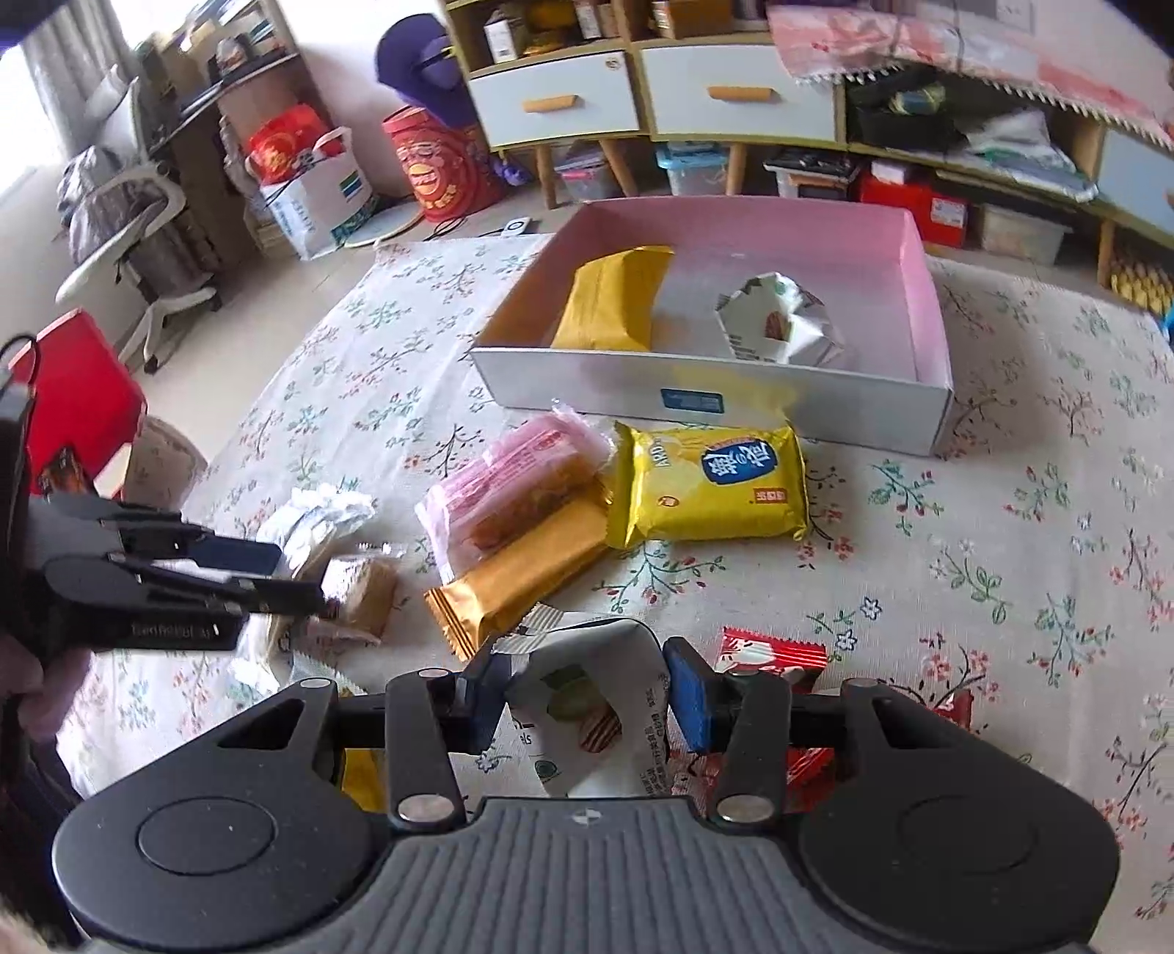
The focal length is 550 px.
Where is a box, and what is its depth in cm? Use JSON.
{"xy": [858, 256], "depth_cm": 32.9}
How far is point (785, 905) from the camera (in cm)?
4.0
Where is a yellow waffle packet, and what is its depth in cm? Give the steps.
Location: (690, 481)
Endpoints: (616, 486), (805, 489)
Span in the image = √((805 - 616)² + (489 - 486)²) = 189 px
Physical span ≈ 8.4 cm
Distance from the camera = focal length · physical span / span in the image = 550 · 8.4 / 189 = 24.4 cm
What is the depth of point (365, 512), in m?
0.293
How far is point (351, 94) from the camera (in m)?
1.199
